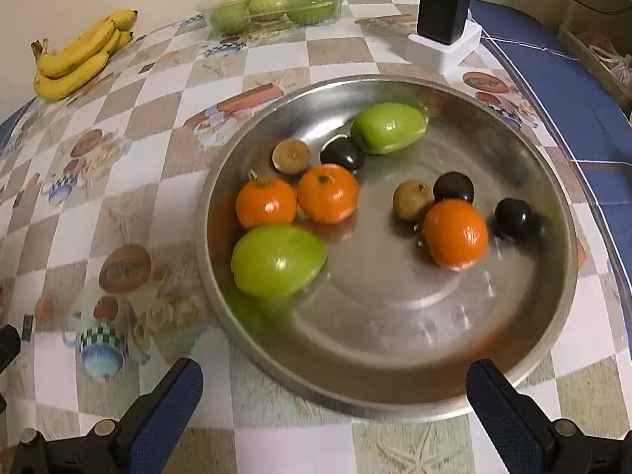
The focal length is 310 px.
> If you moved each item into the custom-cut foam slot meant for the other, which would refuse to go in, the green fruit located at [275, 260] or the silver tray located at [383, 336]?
the silver tray
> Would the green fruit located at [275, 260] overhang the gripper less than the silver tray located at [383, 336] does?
yes
